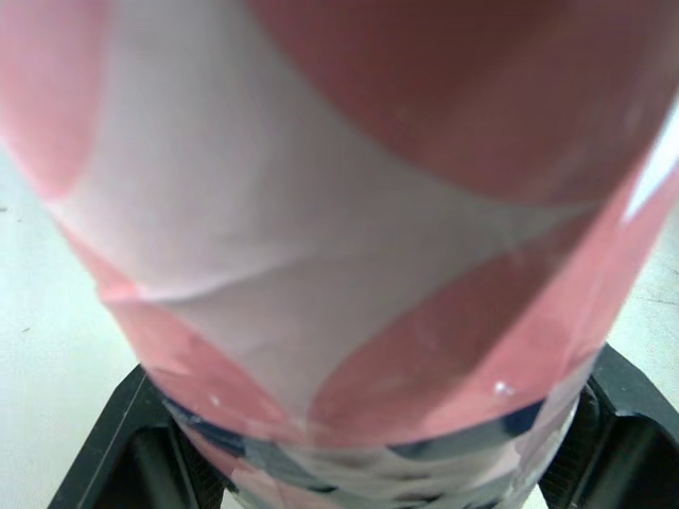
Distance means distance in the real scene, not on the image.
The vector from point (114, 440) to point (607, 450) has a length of 7.3cm.
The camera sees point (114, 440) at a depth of 6.0cm.
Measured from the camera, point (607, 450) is 6.2cm away.
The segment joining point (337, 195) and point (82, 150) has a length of 4.2cm.
